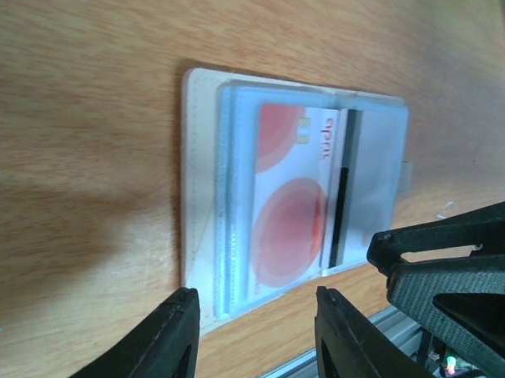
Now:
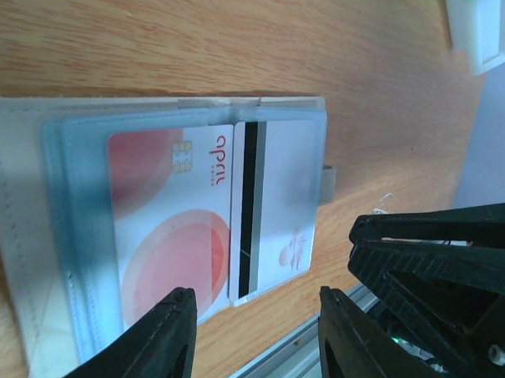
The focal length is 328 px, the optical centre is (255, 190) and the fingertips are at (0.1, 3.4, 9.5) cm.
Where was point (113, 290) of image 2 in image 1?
[246, 233]
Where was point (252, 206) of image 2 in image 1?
[345, 185]
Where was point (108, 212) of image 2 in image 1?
[253, 165]
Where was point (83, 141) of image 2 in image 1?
[246, 104]
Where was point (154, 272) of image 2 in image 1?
[275, 225]
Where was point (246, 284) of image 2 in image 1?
[335, 257]
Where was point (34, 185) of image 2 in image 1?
[210, 136]
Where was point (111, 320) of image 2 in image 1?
[242, 260]
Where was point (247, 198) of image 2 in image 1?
[343, 176]
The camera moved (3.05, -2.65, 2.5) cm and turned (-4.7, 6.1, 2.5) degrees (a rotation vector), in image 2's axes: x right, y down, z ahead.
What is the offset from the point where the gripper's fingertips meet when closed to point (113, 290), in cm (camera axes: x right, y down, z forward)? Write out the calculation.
Match in image 1: (246, 233)
Lens distortion: small
Without the rotation = (246, 233) rotated by (4.7, -6.1, -2.5) degrees = (212, 207)
Parallax in x = 212 - 113 = 99 px
Pixels from centre = 212 - 255 = -43 px
Depth = (focal length × move right - pixels from centre × move ahead) / parallax = (328 × 3.05 - (-43) × 2.5) / 99 = (1000.4 - (-107.5)) / 99 = 1107.9 / 99 = 11.2 cm
Right of the camera = (x - centre x) × depth / focal length = (113 - 255) × 11.2 / 328 = -4.8 cm
Down from the camera = (y - centre y) × depth / focal length = (290 - 190) × 11.2 / 328 = 3.4 cm
Offset = (right, down, depth) - fingertips = (-4.8, 3.4, 11.2) - (0.1, 3.4, 9.5) = (-4.9, 0.0, 1.7) cm
Between the fingers? maybe
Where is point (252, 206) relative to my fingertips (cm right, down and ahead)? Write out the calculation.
Match in image 1: (345, 185)
Lens distortion: small
Without the rotation = (345, 185) rotated by (4.7, -6.1, -2.5) degrees = (308, 155)
Parallax in x = 308 - 252 = 56 px
Pixels from centre = 308 - 255 = 53 px
Depth = (focal length × move right - pixels from centre × move ahead) / parallax = (328 × 3.05 - 53 × 2.5) / 56 = (1000.4 - 132.5) / 56 = 867.9 / 56 = 15.5 cm
Right of the camera = (x - centre x) × depth / focal length = (252 - 255) × 15.5 / 328 = -0.1 cm
Down from the camera = (y - centre y) × depth / focal length = (206 - 190) × 15.5 / 328 = 0.8 cm
Offset = (right, down, depth) - fingertips = (-0.1, 0.8, 15.5) - (0.1, 3.4, 9.5) = (-0.2, -2.6, 6.0) cm
Between the fingers? no
